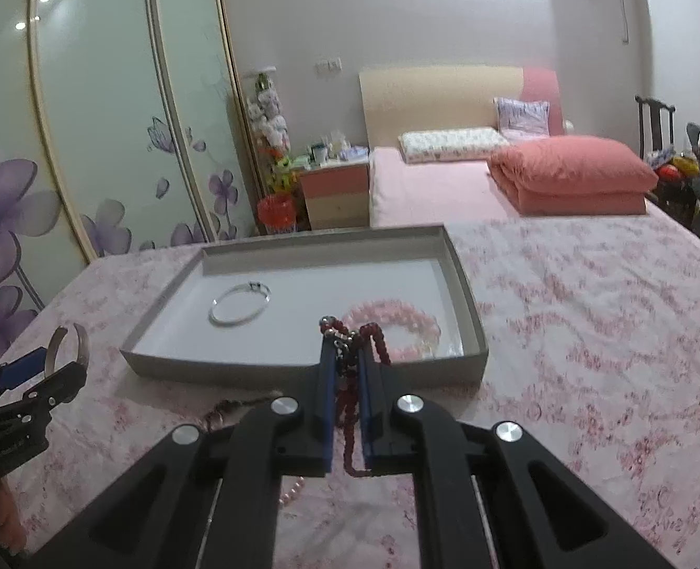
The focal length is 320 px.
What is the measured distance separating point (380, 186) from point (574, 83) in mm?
1916

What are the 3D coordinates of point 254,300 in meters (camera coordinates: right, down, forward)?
(-0.109, 0.019, 0.355)

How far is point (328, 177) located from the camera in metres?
1.989

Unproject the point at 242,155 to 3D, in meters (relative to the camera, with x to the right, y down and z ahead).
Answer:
(-0.777, -0.919, 2.084)

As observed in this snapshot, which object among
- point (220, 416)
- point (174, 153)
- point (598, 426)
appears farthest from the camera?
point (174, 153)

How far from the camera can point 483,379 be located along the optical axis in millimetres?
226

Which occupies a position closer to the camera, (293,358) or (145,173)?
(293,358)

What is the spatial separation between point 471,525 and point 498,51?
8.359ft

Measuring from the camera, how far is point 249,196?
221.9 centimetres

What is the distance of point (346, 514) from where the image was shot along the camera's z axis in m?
0.159

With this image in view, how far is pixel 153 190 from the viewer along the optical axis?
1227mm

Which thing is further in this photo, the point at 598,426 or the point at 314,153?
the point at 314,153

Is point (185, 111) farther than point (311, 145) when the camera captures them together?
No

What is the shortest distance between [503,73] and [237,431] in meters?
2.468

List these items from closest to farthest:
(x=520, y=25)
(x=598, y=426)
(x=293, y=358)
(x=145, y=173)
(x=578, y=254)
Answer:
(x=598, y=426)
(x=293, y=358)
(x=578, y=254)
(x=145, y=173)
(x=520, y=25)

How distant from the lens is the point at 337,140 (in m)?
2.031

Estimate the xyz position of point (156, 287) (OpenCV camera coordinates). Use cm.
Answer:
(-29.0, 0.8, 42.1)

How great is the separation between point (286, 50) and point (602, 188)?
211.3cm

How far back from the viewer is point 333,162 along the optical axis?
1.975 metres

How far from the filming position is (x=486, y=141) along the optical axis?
1.671 m

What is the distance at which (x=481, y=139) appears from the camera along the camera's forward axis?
170.3cm

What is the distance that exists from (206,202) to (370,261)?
1.568 meters

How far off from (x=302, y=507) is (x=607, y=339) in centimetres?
28.4
